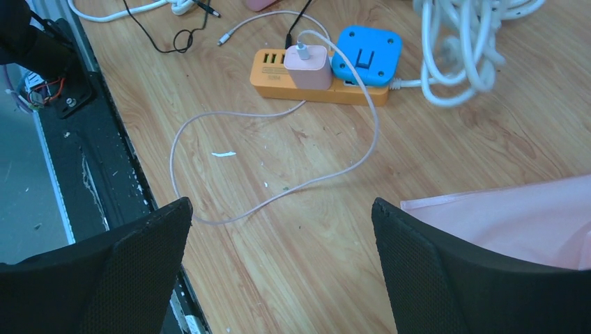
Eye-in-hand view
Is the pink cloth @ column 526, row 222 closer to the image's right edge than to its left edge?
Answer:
yes
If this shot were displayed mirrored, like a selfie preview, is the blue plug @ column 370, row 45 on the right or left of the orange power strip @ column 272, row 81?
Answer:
left
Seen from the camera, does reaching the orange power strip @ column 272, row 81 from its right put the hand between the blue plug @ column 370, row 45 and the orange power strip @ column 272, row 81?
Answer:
yes
